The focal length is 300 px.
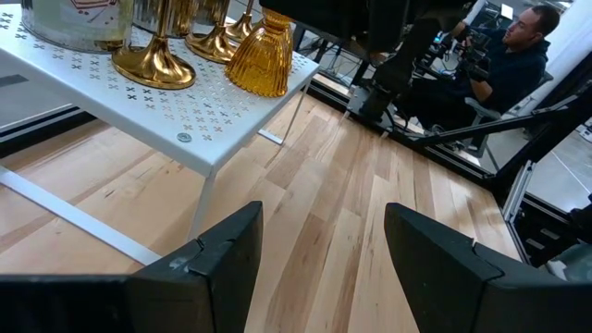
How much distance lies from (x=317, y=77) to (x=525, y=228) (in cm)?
68.4

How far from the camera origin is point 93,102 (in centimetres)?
20.5

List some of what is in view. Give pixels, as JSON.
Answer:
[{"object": "person", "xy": [518, 46]}]

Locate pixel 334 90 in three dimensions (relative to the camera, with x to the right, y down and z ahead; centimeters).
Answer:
(9.9, -21.7, 81.9)

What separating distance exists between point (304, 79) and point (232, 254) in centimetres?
35.4

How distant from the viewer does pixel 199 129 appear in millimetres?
223

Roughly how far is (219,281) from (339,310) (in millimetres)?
313

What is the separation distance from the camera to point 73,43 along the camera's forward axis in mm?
234

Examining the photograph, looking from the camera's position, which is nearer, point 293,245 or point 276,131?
point 293,245

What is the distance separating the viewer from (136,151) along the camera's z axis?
400 mm

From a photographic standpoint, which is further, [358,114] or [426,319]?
[358,114]

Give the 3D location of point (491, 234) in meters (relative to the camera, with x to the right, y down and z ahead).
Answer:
(0.392, 0.132, 0.601)

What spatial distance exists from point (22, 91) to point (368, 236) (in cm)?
49.8

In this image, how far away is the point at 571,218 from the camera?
0.765 m

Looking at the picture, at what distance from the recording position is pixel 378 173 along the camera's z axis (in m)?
0.610

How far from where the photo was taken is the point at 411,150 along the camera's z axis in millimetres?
764

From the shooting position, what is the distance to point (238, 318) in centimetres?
7.9

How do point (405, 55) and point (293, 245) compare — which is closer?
point (293, 245)
